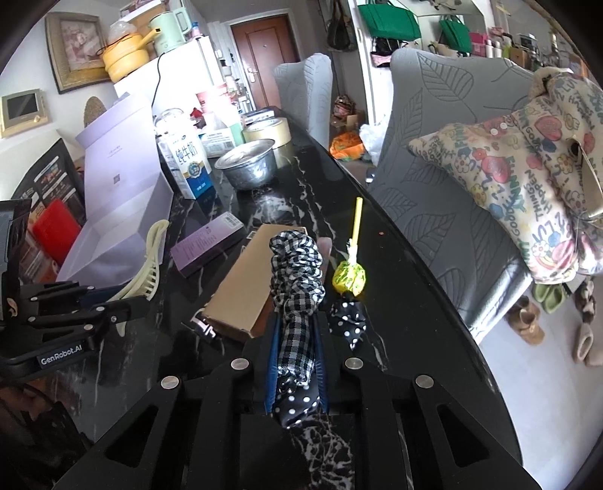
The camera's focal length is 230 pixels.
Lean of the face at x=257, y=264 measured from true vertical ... 88°
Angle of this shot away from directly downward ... 47°
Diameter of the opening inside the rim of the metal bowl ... 8.7 centimetres
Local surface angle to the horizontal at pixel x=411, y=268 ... 0°
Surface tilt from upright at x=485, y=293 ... 25°
